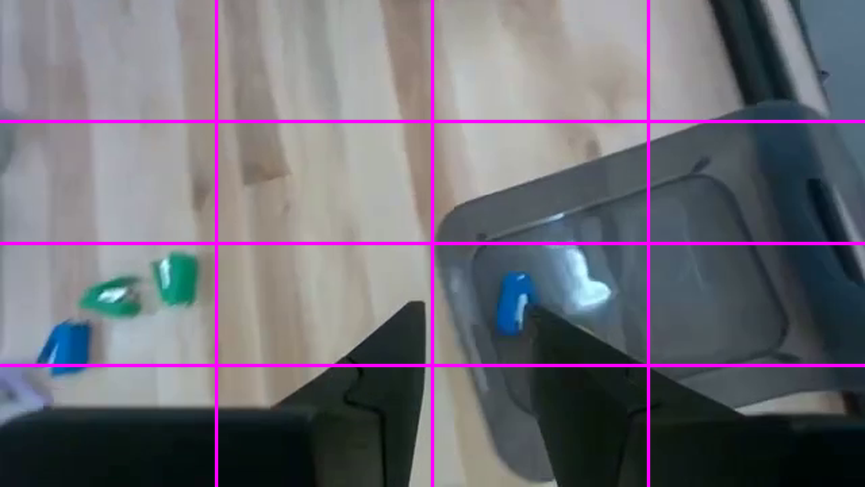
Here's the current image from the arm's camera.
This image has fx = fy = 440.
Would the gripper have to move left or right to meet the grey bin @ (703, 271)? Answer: right
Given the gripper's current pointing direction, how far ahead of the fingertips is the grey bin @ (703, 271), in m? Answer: 0.16 meters
